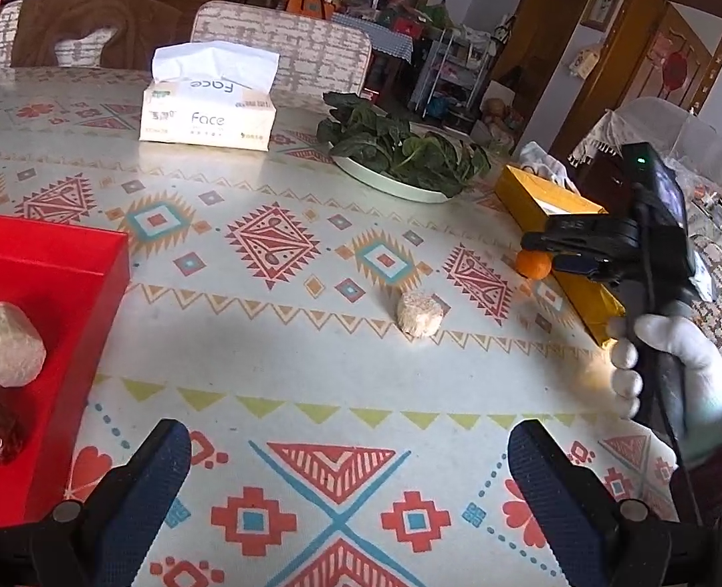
**Can you see whether the surface at (175, 25) or the surface at (433, 437) is farther from the camera?**
The surface at (175, 25)

**How far is the surface at (33, 271) from me, looking through this camera?**
20.0 centimetres

**how far apart the surface at (93, 348) and the surface at (349, 53)**
89.1 centimetres

**Which is the closer of the two, the surface at (607, 69) or the surface at (93, 348)?**
The surface at (93, 348)

**For the log: distance between the surface at (433, 437) and the surface at (228, 395)?**
11.6 centimetres

**Please identify which of the surface at (349, 53) and the surface at (228, 395) is nearest the camera.**
The surface at (228, 395)

